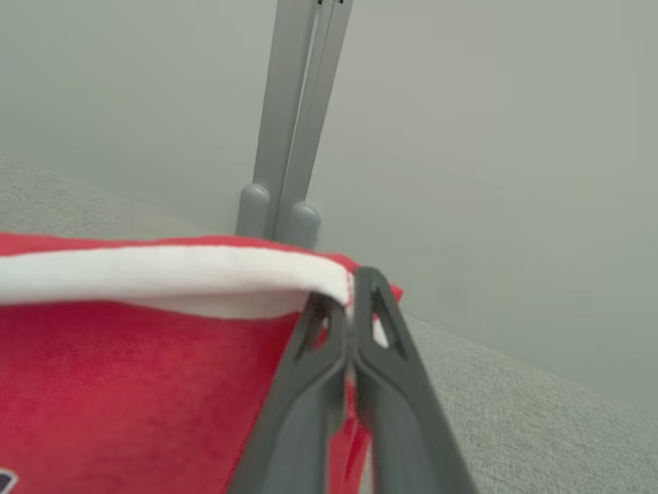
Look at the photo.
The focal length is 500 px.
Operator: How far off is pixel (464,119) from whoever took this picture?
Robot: 0.499 meters
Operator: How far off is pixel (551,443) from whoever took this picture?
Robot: 0.247 meters
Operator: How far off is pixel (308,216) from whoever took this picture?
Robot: 0.619 meters
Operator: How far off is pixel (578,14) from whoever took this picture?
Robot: 0.423 meters
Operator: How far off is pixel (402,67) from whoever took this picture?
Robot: 0.496 meters
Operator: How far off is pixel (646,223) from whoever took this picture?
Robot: 0.487 meters
